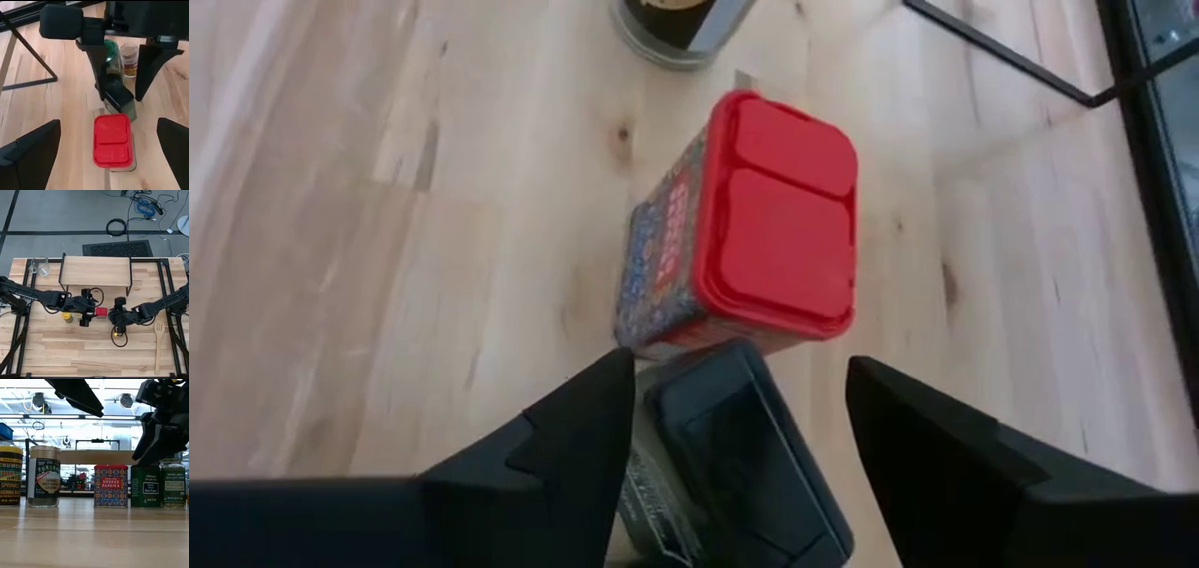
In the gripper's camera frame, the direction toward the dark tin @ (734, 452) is down.
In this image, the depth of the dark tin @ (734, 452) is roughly 11.3 cm.
